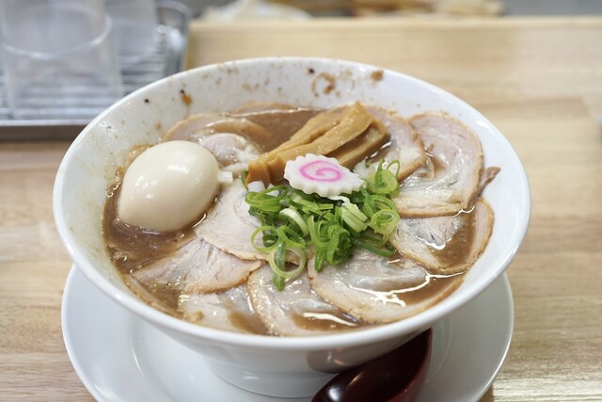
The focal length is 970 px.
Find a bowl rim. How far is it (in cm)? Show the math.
Location: (263, 339)
Opposite edges: (60, 233), (519, 241)
Size in the image = sqrt((519 - 60)^2 + (241 - 233)^2) = 459 px
Actual size ≈ 18.7 cm
Distance = focal length * actual size / size in the image = 970 * 18.7 / 459 = 39.5 cm
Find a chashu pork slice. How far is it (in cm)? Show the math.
Location: (379, 287)
Opposite edges: (311, 281), (451, 291)
Size in the image = sqrt((451 - 311)^2 + (291 - 281)^2) = 140 px
Actual size ≈ 6.5 cm
Distance = focal length * actual size / size in the image = 970 * 6.5 / 140 = 45.0 cm
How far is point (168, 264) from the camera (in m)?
0.463
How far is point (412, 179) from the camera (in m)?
0.515
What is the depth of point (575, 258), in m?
0.557
